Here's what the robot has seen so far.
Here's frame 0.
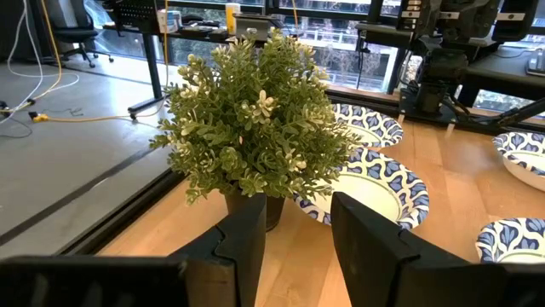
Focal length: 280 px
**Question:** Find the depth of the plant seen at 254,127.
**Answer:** About 23.2 centimeters from the camera.

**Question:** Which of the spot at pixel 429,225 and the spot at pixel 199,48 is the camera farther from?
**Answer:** the spot at pixel 199,48

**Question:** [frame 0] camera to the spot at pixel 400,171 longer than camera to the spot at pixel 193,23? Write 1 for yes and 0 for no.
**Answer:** 0

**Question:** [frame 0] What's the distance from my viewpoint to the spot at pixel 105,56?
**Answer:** Its depth is about 387.7 centimeters.

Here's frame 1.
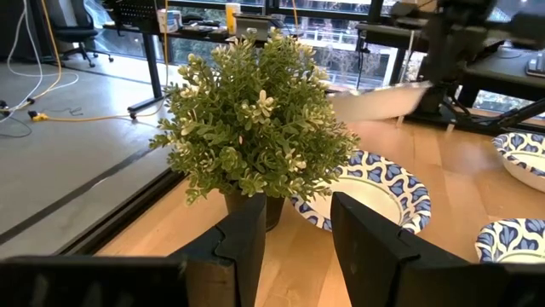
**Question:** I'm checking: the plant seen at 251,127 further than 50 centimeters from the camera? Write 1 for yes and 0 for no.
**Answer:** 0

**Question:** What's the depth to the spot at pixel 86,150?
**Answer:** About 197.4 centimeters from the camera.

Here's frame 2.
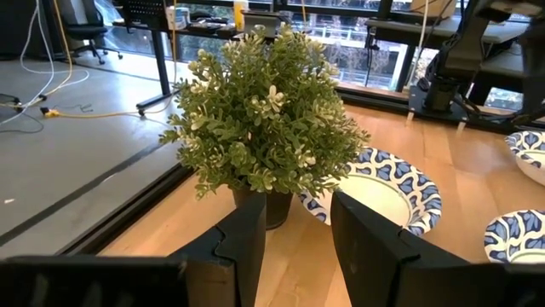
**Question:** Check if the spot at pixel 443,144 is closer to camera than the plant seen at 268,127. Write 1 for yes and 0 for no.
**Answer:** 0

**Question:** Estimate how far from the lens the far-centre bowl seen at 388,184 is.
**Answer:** Approximately 42.4 centimeters.

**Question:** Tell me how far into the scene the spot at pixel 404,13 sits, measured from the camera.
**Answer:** It's about 106.2 centimeters away.

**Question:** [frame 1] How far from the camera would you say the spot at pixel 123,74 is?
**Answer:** It's about 346.7 centimeters away.

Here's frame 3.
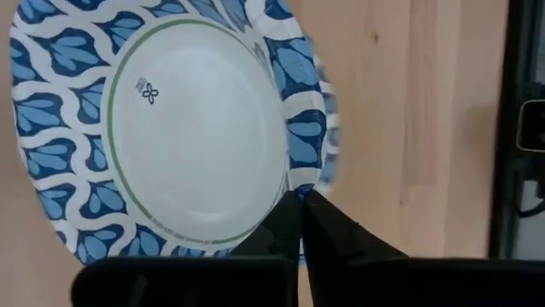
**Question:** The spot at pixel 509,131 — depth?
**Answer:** 26.2 centimeters or so.

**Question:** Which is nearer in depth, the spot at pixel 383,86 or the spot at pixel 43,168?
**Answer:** The spot at pixel 43,168 is closer to the camera.

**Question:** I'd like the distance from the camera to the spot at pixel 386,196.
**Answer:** The depth is 25.6 centimeters.

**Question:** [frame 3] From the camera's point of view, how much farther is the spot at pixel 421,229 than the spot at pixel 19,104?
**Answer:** by 12.5 centimeters

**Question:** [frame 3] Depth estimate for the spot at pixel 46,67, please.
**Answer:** 14.0 centimeters, roughly.

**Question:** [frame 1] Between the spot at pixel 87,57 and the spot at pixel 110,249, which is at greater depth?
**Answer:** The spot at pixel 87,57, I'd say.

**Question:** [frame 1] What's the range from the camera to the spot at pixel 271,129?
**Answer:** Its depth is about 23.0 centimeters.

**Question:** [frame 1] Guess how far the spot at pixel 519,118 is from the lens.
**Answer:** That's 60.2 centimeters.

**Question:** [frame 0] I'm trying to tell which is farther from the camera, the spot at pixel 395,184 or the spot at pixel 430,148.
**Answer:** Probably the spot at pixel 430,148.

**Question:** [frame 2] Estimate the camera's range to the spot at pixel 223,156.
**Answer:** Roughly 23.8 centimeters from the viewpoint.

